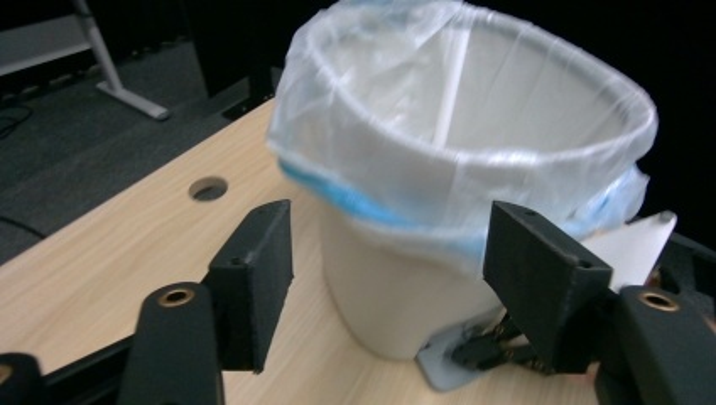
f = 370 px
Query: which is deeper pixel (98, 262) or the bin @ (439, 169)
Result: Pixel (98, 262) is further away.
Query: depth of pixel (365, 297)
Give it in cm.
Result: Maybe 28.9 cm.
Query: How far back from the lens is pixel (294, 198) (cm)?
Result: Its depth is about 47.6 cm.
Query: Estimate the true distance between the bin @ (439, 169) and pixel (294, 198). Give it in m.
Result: About 0.337 m apart.
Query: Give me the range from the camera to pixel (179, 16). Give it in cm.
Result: That's 221.7 cm.
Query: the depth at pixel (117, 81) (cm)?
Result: It's about 176.7 cm away.
